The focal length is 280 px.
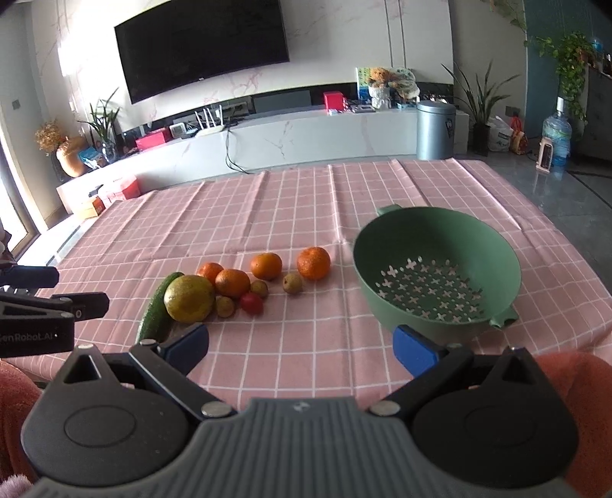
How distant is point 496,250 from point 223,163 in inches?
72.38

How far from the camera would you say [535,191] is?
1283mm

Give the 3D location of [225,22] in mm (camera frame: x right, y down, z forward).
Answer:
(-491, -1518, 1325)

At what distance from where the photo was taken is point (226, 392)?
27.8 cm

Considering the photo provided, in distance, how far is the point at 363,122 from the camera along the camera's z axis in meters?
1.66

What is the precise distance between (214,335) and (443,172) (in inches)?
24.38

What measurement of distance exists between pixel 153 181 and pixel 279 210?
1776 mm

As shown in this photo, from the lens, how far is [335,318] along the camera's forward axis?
13.36 inches

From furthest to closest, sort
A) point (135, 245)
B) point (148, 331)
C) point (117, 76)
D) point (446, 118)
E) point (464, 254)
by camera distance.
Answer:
point (117, 76)
point (446, 118)
point (135, 245)
point (464, 254)
point (148, 331)

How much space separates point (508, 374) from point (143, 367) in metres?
0.11

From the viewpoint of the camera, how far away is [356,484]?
0.04 meters

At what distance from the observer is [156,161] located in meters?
1.80

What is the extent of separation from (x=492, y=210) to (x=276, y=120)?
156.2cm

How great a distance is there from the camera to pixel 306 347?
1.033ft

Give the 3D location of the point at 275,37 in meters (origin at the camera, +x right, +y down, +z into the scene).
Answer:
(-0.170, -1.403, 1.420)

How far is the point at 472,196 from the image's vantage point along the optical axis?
0.52 metres

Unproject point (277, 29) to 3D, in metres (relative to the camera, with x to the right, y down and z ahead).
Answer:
(-0.154, -1.445, 1.384)

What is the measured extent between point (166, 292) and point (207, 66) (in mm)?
1841

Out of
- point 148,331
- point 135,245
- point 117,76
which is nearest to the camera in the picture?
point 148,331

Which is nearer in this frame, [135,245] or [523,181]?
[135,245]

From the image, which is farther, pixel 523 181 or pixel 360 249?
pixel 523 181

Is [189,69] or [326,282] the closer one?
[326,282]

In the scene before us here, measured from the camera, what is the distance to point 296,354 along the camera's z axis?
309 millimetres
